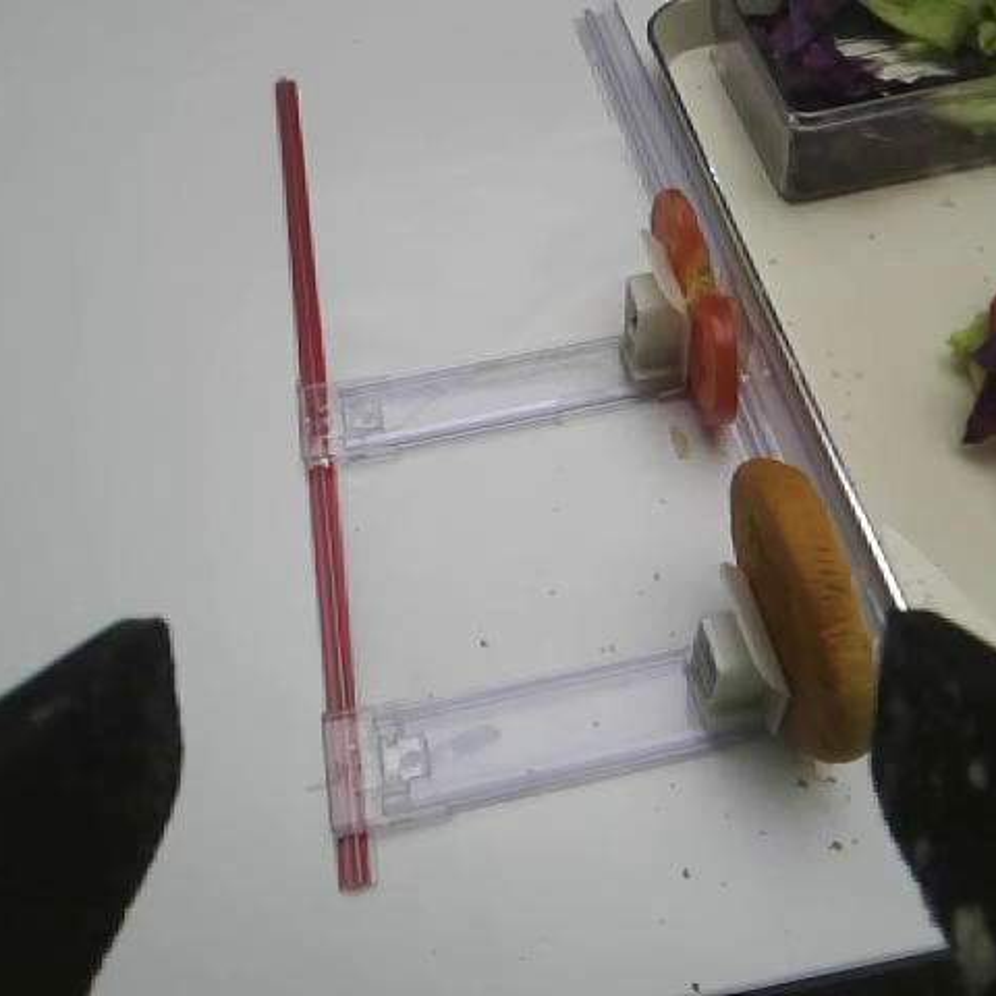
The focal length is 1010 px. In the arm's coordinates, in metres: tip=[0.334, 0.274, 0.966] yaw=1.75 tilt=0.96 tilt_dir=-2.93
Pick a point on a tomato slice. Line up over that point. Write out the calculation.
Tomato slice: at (714, 316)
Going straight down, the gripper lands at: (552, 948)
Gap right in the picture ~ 0.062 m
Gap up in the picture ~ 0.188 m
Picture right, in the arm's axes = (cos(yaw), sin(yaw)) = (cos(1.75), sin(1.75)) = (-0.178, 0.984)
Picture up, in the arm's axes = (-sin(yaw), cos(yaw)) = (-0.984, -0.178)
Move = gap right * picture right + gap up * picture up = 0.062 * (-0.178, 0.984) + 0.188 * (-0.984, -0.178) = (-0.196, 0.028) m
New position = tip + move = (0.334, 0.274) + (-0.196, 0.028) = (0.138, 0.302) m
Length of the move = sqrt((-0.196)**2 + 0.028**2) = 0.198 m
Lined up before moving (within 0.02 m)? 0.198 >= 0.02, so no
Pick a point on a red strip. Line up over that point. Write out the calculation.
Red strip: at (322, 478)
Going straight down, the gripper lands at: (552, 948)
Gap right in the picture ~ -0.085 m
Gap up in the picture ~ 0.166 m
Picture right, in the arm's axes = (cos(yaw), sin(yaw)) = (cos(1.75), sin(1.75)) = (-0.178, 0.984)
Picture up, in the arm's axes = (-sin(yaw), cos(yaw)) = (-0.984, -0.178)
Move = gap right * picture right + gap up * picture up = -0.085 * (-0.178, 0.984) + 0.166 * (-0.984, -0.178) = (-0.148, -0.113) m
New position = tip + move = (0.334, 0.274) + (-0.148, -0.113) = (0.186, 0.161) m
Length of the move = sqrt((-0.148)**2 + (-0.113)**2) = 0.186 m
Lined up before moving (within 0.02 m)? 0.186 >= 0.02, so no
